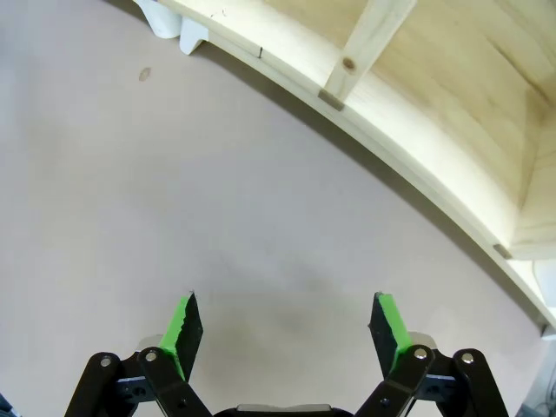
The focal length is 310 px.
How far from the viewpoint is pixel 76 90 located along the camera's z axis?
0.251 metres

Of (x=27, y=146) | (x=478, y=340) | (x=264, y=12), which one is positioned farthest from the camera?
(x=478, y=340)

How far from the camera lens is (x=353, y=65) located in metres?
0.173

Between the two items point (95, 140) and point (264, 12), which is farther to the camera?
point (95, 140)

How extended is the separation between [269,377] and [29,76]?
39.4 cm

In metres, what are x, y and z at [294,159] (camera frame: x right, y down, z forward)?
(0.014, -0.049, 0.269)

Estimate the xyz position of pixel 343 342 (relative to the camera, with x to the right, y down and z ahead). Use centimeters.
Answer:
(5.6, 10.9, 25.2)

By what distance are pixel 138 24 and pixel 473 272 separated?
44.0 cm

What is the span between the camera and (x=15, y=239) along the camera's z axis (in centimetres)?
22.2

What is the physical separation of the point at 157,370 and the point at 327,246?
196 mm

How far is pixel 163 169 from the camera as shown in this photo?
252mm

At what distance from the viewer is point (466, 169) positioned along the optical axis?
0.218 meters

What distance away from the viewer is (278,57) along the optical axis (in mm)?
208

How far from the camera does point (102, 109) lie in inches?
9.93

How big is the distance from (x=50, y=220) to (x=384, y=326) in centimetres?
27.5

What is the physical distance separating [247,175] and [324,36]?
0.431ft

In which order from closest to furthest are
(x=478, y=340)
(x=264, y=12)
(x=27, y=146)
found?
(x=264, y=12) < (x=27, y=146) < (x=478, y=340)

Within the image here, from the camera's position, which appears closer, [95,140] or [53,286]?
[53,286]

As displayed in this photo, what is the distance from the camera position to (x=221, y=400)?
0.230 meters

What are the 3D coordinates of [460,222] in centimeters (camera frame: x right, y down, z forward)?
(15.4, 0.6, 23.6)

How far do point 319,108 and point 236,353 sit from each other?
0.206m

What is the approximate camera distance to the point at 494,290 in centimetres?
28.1
